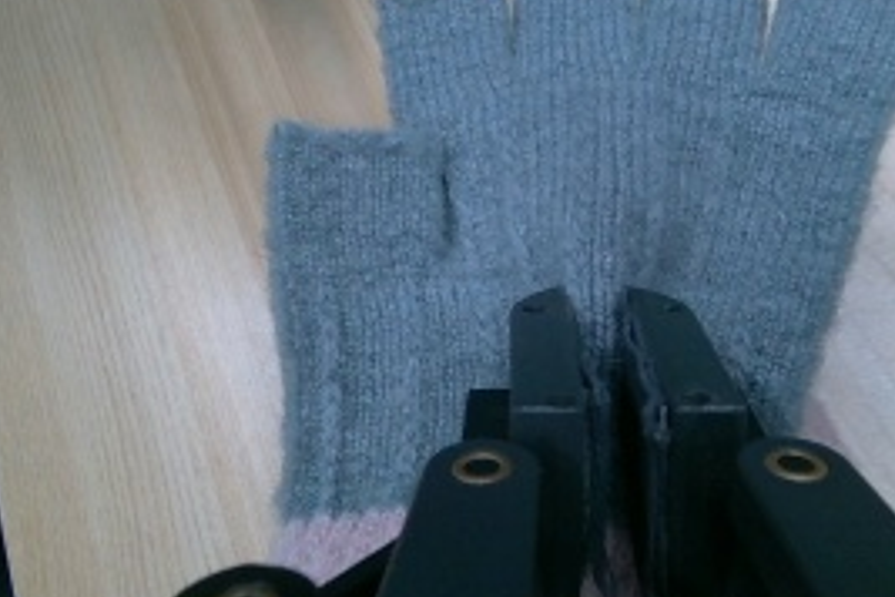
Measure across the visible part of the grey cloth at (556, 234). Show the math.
True size ≈ 9.4 cm
Edge pixels: (273, 248), (856, 220)
Size in the image = √((856 − 273)² + (248 − 220)²) = 584 px
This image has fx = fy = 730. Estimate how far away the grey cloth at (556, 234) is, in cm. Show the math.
Distance from the camera = focal length × true size ÷ size in the image = 730 × 9.4 ÷ 584 = 11.8 cm
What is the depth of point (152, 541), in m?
0.176
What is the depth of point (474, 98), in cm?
12.3
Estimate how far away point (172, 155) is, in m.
0.213
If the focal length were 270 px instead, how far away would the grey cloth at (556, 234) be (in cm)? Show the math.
Distance from the camera = focal length × true size ÷ size in the image = 270 × 9.4 ÷ 584 = 4.3 cm
